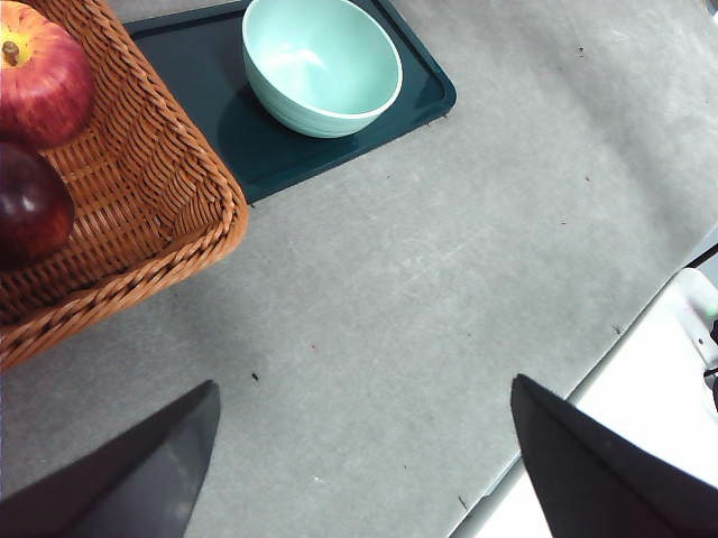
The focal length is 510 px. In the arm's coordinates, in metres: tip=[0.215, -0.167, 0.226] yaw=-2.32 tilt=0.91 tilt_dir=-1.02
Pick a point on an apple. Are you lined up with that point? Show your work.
Apple: pixel (44, 75)
Spot straight below the gripper: (254, 487)
Error right in the picture ≈ -0.139 m
Error up in the picture ≈ 0.183 m
Picture right, in the arm's axes = (cos(yaw), sin(yaw)) = (cos(-2.32), sin(-2.32)) = (-0.681, -0.732)
Picture up, in the arm's axes = (-sin(yaw), cos(yaw)) = (0.732, -0.681)
Move = error right × picture right + error up × picture up = -0.139 × (-0.681, -0.732) + 0.183 × (0.732, -0.681) = (0.229, -0.023) m
Goal = tip + move = (0.215, -0.167) + (0.229, -0.023) = (0.444, -0.190) m
Distance to move = √(0.229² + (-0.023)²) = 0.230 m
Lined up (within 0.02 m)? 0.230 ≥ 0.02, so no
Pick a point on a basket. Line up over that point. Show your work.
Basket: pixel (156, 213)
Spot straight below the gripper: (254, 487)
Error right in the picture ≈ -0.081 m
Error up in the picture ≈ 0.155 m
Picture right, in the arm's axes = (cos(yaw), sin(yaw)) = (cos(-2.32), sin(-2.32)) = (-0.681, -0.732)
Picture up, in the arm's axes = (-sin(yaw), cos(yaw)) = (0.732, -0.681)
Move = error right × picture right + error up × picture up = -0.081 × (-0.681, -0.732) + 0.155 × (0.732, -0.681) = (0.169, -0.046) m
Goal = tip + move = (0.215, -0.167) + (0.169, -0.046) = (0.384, -0.213) m
Distance to move = √(0.169² + (-0.046)²) = 0.175 m
Lined up before the move (within 0.02 m)? 0.175 ≥ 0.02, so no
